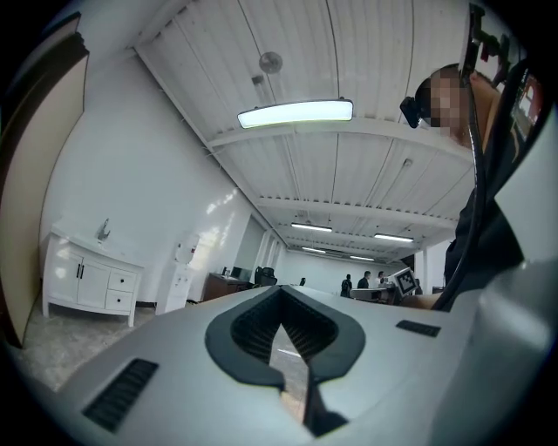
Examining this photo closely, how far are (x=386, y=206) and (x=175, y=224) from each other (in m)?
4.181

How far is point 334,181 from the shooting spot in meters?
2.352

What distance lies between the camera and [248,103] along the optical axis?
1.365m

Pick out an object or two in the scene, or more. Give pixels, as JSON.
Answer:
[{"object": "cabinet", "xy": [90, 280]}]

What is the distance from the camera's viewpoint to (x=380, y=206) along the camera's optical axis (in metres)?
2.573

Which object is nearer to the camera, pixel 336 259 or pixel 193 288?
pixel 193 288

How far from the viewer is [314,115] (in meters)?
1.045

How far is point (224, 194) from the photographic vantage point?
275.4 cm

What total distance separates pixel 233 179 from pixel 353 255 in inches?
205.06

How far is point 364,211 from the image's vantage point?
273.3cm

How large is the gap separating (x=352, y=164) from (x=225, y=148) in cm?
227.3

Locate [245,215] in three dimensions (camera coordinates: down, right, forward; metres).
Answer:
(-0.160, -0.937, 3.608)

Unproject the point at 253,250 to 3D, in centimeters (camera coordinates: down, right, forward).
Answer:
(107.3, -94.1, 470.7)

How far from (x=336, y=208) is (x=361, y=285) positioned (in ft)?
8.656

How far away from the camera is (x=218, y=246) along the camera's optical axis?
2746 mm

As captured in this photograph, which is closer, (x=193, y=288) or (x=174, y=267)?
(x=174, y=267)

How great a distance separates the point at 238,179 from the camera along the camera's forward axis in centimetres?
288.3

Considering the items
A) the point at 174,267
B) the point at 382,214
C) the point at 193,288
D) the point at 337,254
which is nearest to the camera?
the point at 174,267
